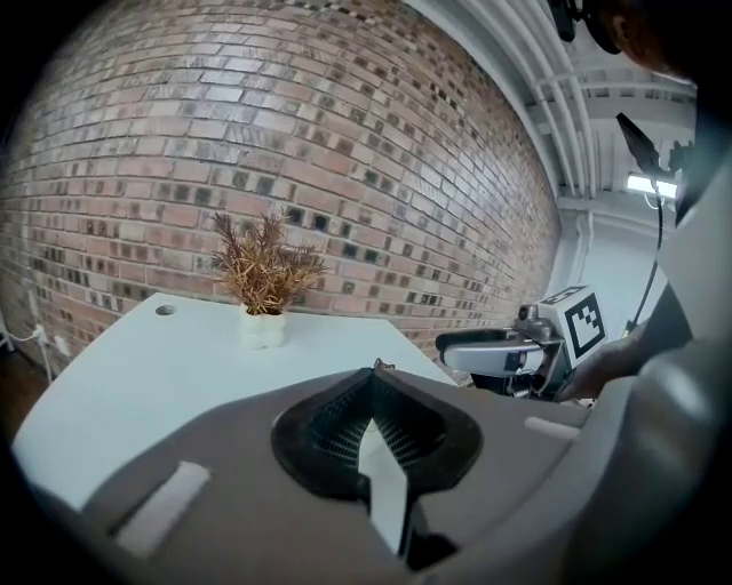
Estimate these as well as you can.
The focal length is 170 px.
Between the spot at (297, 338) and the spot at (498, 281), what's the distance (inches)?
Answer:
49.6 inches
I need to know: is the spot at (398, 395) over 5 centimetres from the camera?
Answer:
yes
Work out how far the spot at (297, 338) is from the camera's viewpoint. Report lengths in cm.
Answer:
39.9 centimetres
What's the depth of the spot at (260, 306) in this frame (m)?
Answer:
0.288 metres
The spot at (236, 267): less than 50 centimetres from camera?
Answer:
yes
